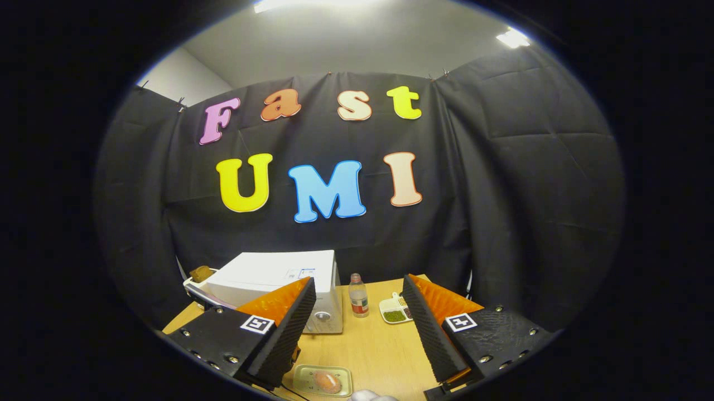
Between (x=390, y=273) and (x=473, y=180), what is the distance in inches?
26.69

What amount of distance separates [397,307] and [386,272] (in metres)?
0.32

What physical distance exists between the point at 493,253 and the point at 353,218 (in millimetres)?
706

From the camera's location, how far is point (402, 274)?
2.802 feet

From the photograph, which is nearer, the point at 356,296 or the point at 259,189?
the point at 356,296

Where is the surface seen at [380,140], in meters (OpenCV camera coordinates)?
(0.108, -0.363, 0.827)

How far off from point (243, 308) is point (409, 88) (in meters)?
1.23

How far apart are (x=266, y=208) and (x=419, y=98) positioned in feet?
3.61

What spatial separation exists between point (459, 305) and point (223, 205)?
1.00 meters

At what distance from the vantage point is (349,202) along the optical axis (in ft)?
2.69

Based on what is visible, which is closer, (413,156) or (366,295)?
(366,295)

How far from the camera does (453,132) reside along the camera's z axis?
81.5 cm

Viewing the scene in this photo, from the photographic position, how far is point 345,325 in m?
0.47

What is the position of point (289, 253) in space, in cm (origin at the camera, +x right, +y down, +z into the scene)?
(-25.6, 20.8, 61.0)

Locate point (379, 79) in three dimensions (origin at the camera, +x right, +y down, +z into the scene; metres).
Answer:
(0.124, -0.858, 0.820)

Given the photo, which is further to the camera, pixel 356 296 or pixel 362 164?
pixel 362 164

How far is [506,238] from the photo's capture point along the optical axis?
58.4 centimetres

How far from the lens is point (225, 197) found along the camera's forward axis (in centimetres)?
72.7

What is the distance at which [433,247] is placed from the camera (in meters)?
0.86

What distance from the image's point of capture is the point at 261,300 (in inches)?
3.65

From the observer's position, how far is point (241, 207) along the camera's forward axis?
74.7 cm
